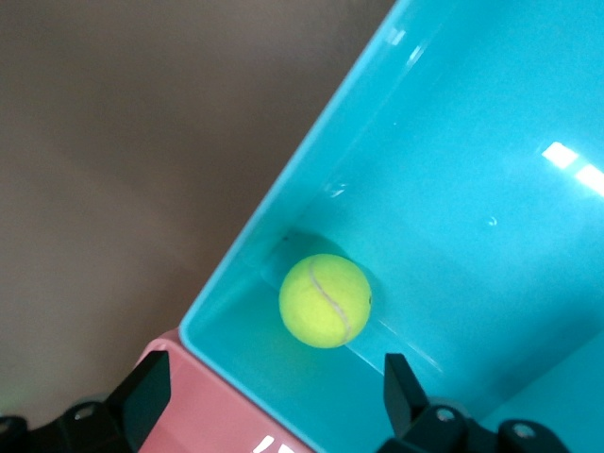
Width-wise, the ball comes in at 6.7 cm.
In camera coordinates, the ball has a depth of 25.0 cm.
